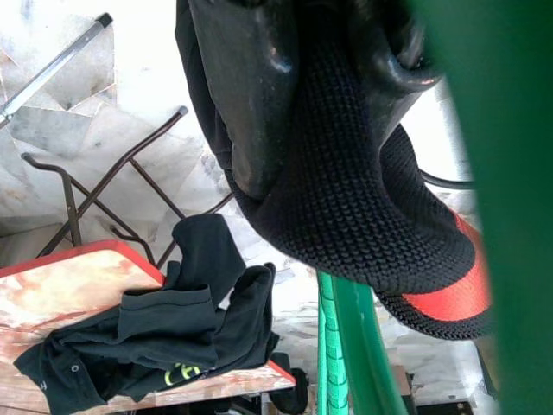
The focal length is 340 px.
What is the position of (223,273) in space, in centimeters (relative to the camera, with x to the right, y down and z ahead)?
(-12.2, 12.8, 72.8)

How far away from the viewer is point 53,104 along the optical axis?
1.017 m

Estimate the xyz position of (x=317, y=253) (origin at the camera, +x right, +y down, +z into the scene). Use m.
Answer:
(0.007, 0.007, 0.064)

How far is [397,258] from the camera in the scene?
0.216 feet

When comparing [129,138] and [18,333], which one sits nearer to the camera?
[18,333]

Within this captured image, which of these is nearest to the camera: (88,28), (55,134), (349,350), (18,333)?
(349,350)

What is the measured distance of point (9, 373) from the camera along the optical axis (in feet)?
2.631

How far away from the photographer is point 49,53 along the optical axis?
90.7 centimetres

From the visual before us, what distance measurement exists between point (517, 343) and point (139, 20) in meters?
1.042

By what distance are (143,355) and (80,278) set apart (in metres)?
0.226

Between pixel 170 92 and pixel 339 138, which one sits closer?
pixel 339 138

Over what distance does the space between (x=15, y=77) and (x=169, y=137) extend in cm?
44.6

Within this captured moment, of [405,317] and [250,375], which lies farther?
[250,375]

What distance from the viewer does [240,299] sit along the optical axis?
33.07 inches

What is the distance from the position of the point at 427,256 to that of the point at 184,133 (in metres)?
1.154

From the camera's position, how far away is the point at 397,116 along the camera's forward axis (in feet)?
0.229

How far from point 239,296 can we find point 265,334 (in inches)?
5.59

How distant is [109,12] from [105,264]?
685 millimetres

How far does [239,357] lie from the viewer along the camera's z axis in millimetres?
854

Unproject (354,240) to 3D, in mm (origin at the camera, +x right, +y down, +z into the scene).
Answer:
(14, 5, 62)

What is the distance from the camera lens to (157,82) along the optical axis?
3.256 feet

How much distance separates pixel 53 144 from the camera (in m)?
1.132

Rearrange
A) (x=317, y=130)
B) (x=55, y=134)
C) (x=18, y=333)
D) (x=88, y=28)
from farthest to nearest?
(x=55, y=134), (x=88, y=28), (x=18, y=333), (x=317, y=130)
